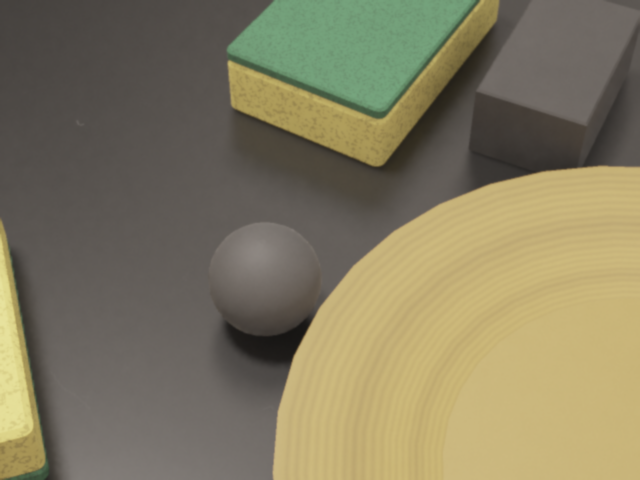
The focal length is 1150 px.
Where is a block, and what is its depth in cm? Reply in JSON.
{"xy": [554, 83], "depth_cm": 45.2}
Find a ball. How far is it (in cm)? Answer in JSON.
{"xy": [264, 279], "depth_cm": 38.5}
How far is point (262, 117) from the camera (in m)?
0.484
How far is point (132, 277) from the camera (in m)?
0.432
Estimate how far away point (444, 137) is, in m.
0.481
